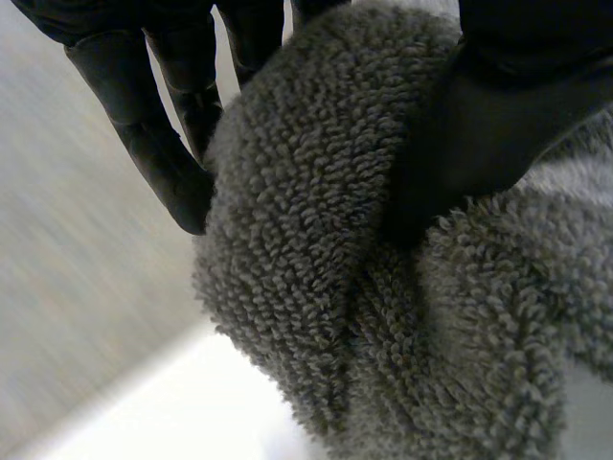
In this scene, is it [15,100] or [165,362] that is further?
[165,362]

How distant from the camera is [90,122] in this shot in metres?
0.487

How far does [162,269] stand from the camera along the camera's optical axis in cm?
53.8

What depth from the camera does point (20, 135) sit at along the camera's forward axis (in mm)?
460

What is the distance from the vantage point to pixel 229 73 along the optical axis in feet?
1.789

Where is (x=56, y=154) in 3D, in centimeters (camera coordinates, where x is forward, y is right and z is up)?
(47.7, -32.0, 10.0)

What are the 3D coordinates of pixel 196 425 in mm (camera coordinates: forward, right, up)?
(407, -121, -210)

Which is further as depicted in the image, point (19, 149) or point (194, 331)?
point (194, 331)

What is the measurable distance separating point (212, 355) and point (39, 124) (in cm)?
37.6

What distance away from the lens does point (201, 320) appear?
56.7cm

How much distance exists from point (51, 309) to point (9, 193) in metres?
0.156

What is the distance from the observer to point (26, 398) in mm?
490

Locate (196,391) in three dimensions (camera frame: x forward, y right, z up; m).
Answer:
(0.470, -0.139, -0.199)

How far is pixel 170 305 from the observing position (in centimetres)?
54.7

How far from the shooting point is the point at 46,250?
1.581ft

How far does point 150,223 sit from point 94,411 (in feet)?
0.901

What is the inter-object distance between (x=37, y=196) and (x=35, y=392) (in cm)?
25.8

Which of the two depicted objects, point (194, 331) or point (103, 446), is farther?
point (194, 331)

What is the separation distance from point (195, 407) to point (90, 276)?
228mm

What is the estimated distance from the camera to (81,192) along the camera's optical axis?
0.491m

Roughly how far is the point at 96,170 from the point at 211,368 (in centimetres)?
30.5
